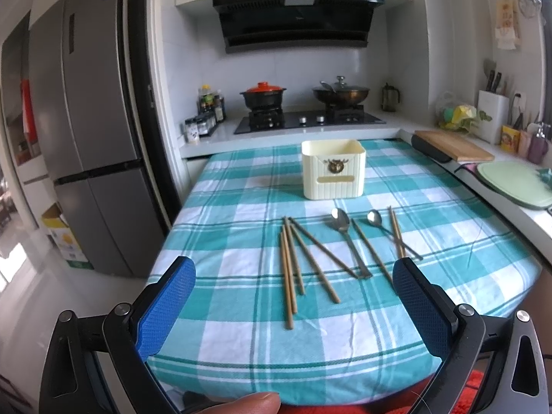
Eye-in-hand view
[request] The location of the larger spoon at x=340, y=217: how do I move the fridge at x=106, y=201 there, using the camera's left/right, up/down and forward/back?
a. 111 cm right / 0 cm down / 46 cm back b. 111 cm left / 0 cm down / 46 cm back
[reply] a
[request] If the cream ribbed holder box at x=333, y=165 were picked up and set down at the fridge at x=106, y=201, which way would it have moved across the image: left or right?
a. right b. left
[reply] b
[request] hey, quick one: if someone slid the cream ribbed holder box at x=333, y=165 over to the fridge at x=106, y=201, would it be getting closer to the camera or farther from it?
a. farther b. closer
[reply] a
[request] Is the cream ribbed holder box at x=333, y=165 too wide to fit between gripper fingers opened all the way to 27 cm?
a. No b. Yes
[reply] a
